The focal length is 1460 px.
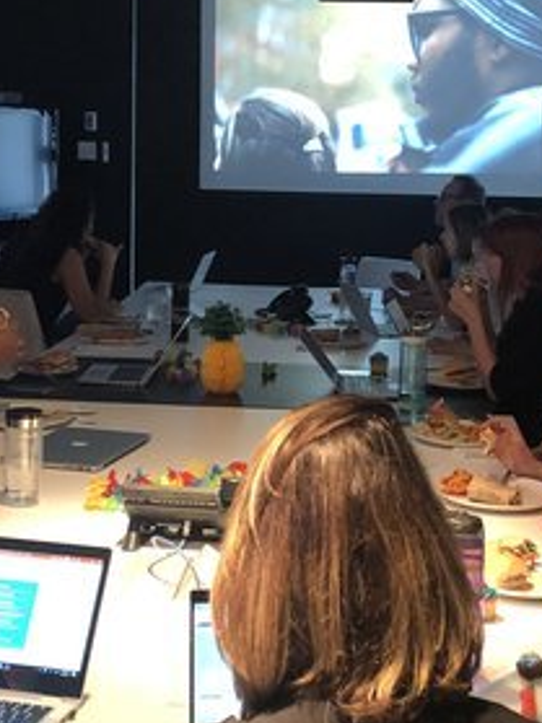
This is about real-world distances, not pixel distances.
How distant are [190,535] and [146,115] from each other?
7318 millimetres

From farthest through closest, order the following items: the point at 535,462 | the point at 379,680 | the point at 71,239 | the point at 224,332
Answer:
the point at 71,239 > the point at 224,332 > the point at 535,462 > the point at 379,680

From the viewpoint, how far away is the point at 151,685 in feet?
6.90

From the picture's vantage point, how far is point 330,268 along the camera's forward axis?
9.83 meters

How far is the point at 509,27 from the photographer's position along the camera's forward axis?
374 inches

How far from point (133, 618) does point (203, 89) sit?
7660 mm

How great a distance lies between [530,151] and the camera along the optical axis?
965cm

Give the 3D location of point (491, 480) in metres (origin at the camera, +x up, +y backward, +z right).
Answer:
(-0.27, -3.27, 0.50)

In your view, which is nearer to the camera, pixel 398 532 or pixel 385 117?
pixel 398 532

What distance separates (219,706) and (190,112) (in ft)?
26.7

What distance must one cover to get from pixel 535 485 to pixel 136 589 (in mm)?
1118

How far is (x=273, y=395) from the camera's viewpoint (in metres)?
4.47

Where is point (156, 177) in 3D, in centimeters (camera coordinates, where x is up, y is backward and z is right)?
(124, -983, -77)

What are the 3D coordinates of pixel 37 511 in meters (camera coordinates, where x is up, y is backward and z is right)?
(-0.30, -2.97, -0.47)

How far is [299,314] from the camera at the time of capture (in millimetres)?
5875

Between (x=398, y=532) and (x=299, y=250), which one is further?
(x=299, y=250)

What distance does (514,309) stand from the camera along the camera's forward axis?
4.62m

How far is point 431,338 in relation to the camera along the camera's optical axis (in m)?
5.95

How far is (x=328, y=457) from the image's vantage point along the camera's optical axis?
1.44 meters

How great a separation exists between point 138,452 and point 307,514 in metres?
2.16

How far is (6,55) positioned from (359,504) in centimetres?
861

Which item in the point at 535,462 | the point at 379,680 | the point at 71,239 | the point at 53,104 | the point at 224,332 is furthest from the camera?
the point at 53,104

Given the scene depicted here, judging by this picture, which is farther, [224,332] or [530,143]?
[530,143]
